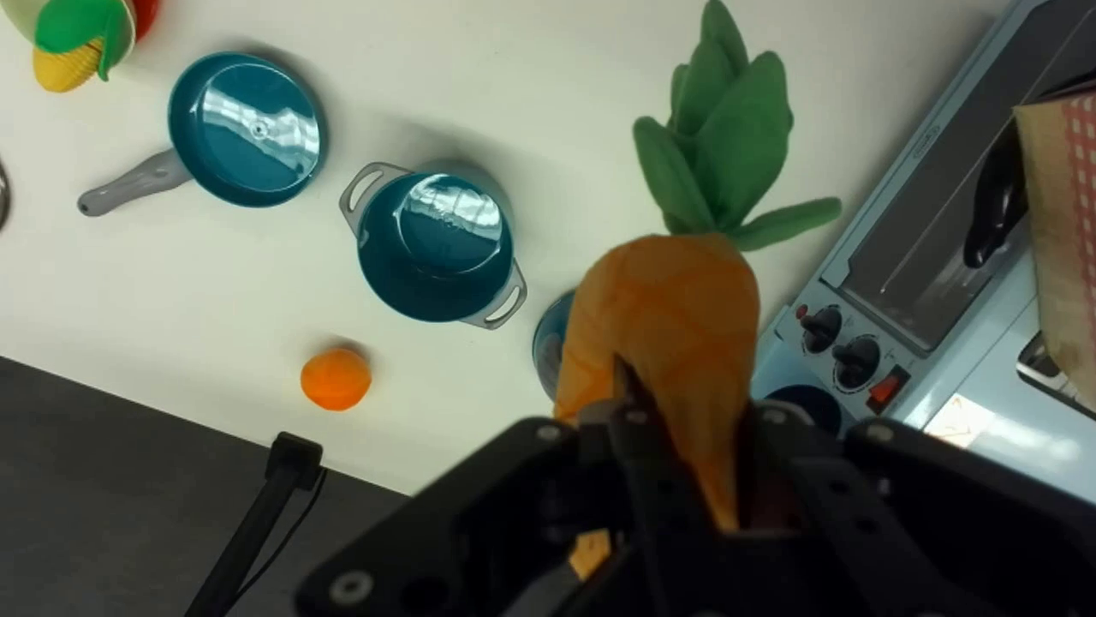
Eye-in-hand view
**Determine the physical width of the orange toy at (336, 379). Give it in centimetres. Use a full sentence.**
The breadth of the orange toy at (336, 379) is about 6.1 cm.

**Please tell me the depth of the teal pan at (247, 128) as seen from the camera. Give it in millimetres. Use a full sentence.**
The teal pan at (247, 128) lies at roughly 486 mm from the camera.

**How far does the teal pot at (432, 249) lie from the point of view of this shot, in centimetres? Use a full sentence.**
The camera sees the teal pot at (432, 249) at a depth of 52.9 cm.

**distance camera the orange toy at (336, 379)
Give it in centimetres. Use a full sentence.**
From where the picture was taken, the orange toy at (336, 379) is about 54.4 cm away.

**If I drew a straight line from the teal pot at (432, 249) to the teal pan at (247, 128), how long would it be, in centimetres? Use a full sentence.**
Measured in 3D, the distance from the teal pot at (432, 249) to the teal pan at (247, 128) is 16.8 cm.

